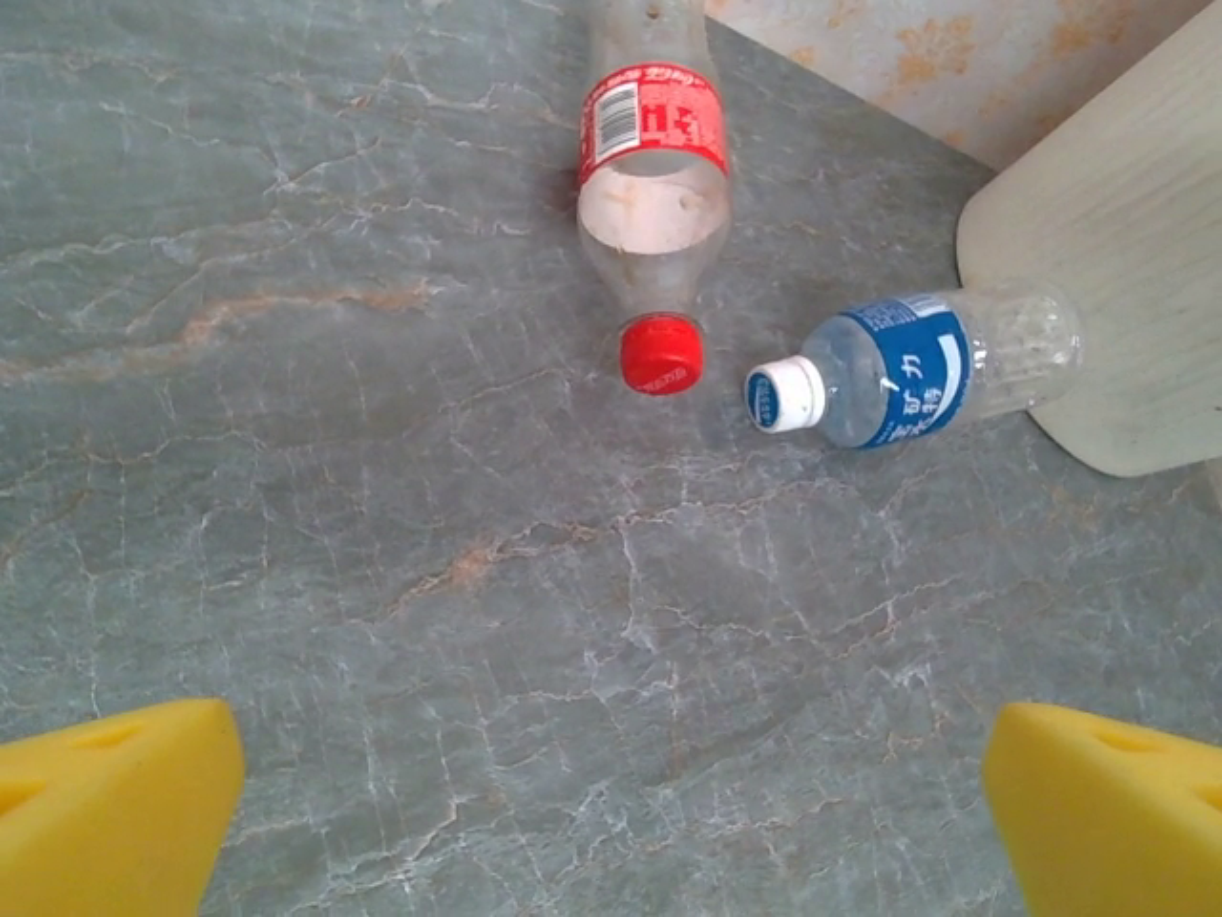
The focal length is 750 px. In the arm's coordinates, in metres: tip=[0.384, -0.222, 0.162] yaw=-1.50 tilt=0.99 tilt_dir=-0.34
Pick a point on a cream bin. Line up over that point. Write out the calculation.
Cream bin: pixel (1127, 268)
Spot straight below the gripper: (345, 772)
Offset right in the picture ≈ 0.326 m
Offset up in the picture ≈ 0.232 m
Picture right, in the arm's axes = (cos(yaw), sin(yaw)) = (cos(-1.50), sin(-1.50)) = (0.071, -0.997)
Picture up, in the arm's axes = (-sin(yaw), cos(yaw)) = (0.997, 0.071)
Move = offset right * picture right + offset up * picture up = 0.326 * (0.071, -0.997) + 0.232 * (0.997, 0.071) = (0.254, -0.309) m
New position = tip + move = (0.384, -0.222) + (0.254, -0.309) = (0.638, -0.531) m
Length of the move = sqrt(0.254^2 + (-0.309)^2) = 0.400 m
Lined up before moving (within 0.02 m)? 0.400 >= 0.02, so no
